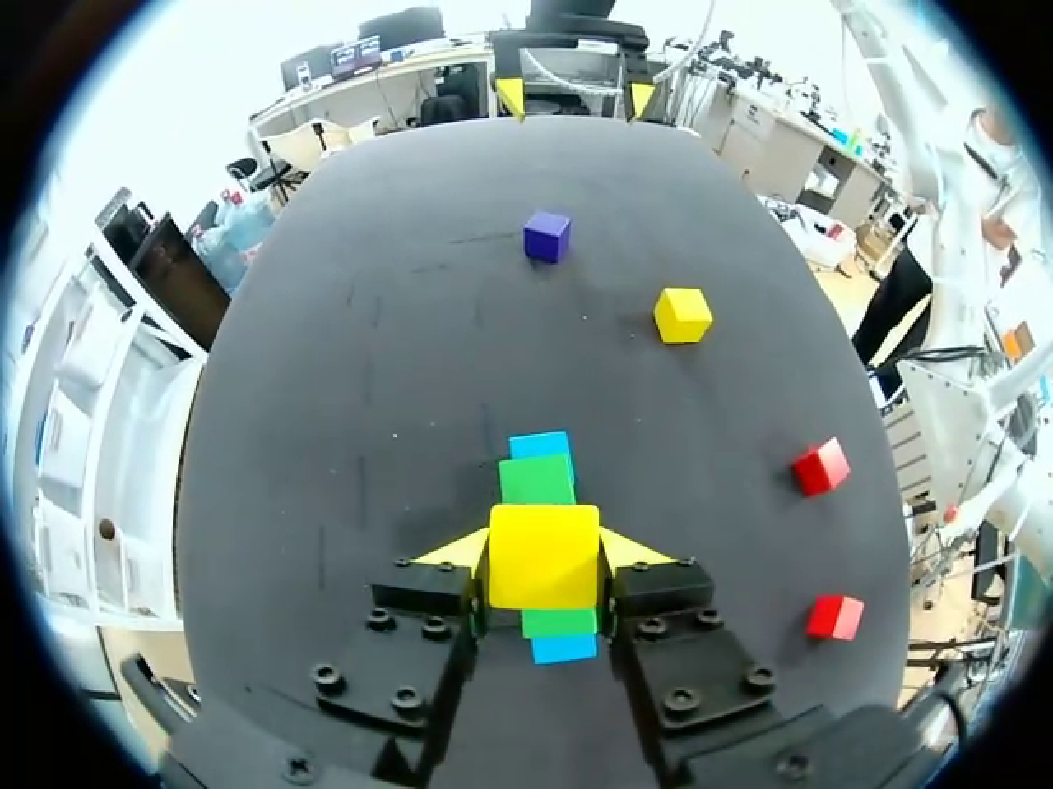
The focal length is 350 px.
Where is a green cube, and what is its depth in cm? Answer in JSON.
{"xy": [532, 480], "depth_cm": 14.3}
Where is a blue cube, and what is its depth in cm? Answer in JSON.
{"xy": [550, 650], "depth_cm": 13.4}
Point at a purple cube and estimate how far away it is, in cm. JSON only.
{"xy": [547, 234], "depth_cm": 25.2}
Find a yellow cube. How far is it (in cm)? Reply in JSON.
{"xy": [543, 543], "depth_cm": 9.0}
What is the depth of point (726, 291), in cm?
27.6
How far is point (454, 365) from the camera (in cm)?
23.4
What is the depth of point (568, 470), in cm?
14.5
